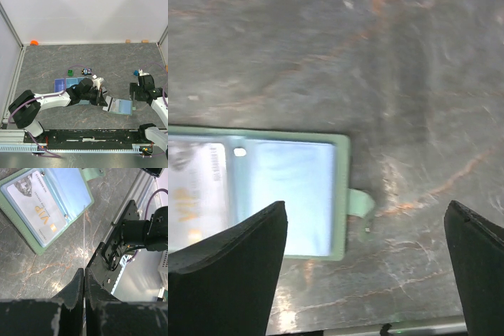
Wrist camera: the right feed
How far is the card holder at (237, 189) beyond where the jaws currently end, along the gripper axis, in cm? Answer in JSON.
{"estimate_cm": 5.2}
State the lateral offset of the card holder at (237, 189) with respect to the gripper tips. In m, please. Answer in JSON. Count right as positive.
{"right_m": -0.096}
